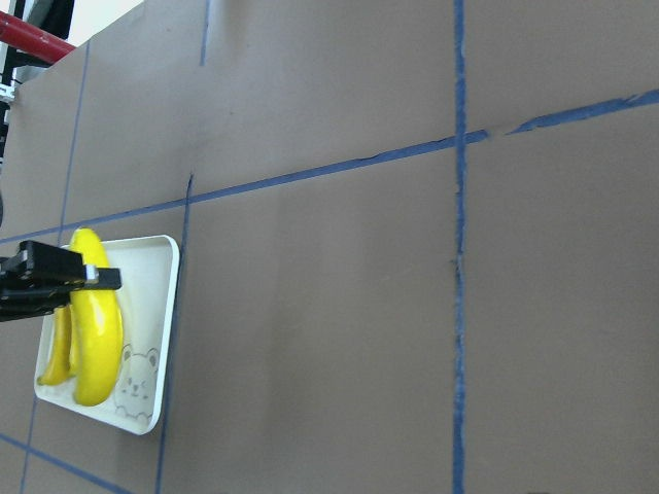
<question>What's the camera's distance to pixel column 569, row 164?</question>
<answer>14.4 in</answer>
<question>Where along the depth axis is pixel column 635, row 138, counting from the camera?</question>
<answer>13.4 in</answer>
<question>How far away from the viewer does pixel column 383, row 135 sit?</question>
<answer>18.9 in</answer>
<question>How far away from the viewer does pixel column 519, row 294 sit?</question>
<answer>14.7 in</answer>
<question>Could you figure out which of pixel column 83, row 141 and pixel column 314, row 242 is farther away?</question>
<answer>pixel column 83, row 141</answer>
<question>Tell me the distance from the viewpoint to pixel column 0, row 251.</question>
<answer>43.0 in</answer>
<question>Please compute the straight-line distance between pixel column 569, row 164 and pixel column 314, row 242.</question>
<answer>10.1 in</answer>
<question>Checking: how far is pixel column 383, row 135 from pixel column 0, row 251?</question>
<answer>40.4 in</answer>
